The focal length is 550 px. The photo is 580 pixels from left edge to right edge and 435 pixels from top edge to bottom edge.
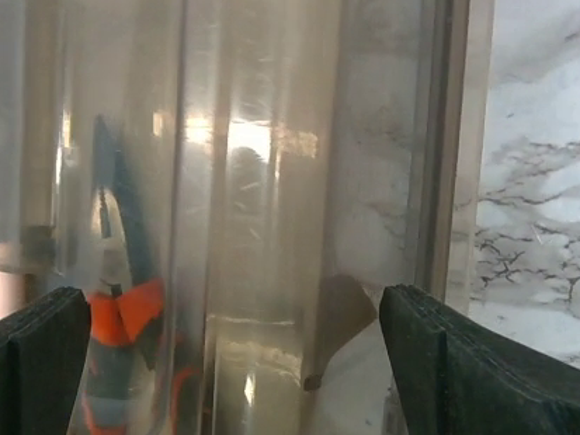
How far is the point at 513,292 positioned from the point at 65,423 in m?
0.244

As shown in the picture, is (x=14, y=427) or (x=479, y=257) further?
(x=479, y=257)

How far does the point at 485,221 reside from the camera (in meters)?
0.304

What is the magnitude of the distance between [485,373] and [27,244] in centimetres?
12.6

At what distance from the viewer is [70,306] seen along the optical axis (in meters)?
0.132

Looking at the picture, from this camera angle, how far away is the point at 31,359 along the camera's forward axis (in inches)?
4.26

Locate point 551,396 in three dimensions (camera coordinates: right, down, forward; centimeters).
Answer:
(3.5, 2.4, 7.5)

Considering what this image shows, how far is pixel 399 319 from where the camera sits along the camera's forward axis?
136 mm

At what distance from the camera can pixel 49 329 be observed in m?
0.118

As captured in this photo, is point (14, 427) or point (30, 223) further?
point (30, 223)

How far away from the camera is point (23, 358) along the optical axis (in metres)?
0.104

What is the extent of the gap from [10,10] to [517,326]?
0.275 meters

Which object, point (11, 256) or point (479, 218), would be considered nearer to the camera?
point (11, 256)

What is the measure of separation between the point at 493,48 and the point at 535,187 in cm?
7.7

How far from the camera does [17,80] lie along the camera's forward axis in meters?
0.151

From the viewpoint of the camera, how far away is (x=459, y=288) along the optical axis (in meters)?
0.311

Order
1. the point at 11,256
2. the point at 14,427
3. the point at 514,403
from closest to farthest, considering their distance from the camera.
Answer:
the point at 514,403 → the point at 14,427 → the point at 11,256

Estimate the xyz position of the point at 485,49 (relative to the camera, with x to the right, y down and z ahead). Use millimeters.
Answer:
(104, -90, 301)

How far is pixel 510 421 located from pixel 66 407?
0.326 feet

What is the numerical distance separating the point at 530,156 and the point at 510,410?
24.2 cm

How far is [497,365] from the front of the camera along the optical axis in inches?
3.50

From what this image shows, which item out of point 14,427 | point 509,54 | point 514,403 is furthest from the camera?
point 509,54

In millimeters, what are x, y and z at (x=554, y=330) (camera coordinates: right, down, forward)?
(137, 59, 292)
